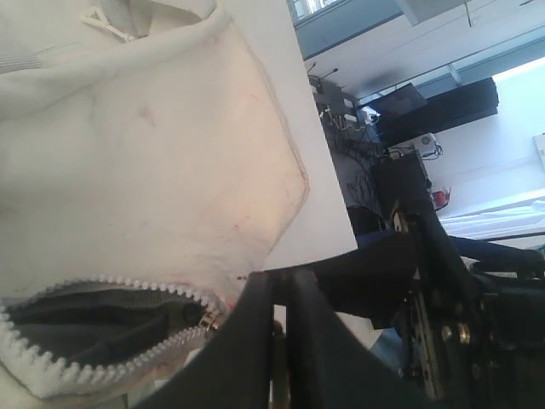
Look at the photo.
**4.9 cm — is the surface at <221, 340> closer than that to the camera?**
No.

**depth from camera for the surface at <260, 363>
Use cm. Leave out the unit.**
7.2

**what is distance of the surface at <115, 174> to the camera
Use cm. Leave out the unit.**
30.9

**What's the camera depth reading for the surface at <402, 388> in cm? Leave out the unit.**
6.5

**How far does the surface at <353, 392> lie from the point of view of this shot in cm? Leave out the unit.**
6.4

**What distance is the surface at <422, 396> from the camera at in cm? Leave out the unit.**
6.3

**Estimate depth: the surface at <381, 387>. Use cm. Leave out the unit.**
6.5

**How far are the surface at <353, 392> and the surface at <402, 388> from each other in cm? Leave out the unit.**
0.8

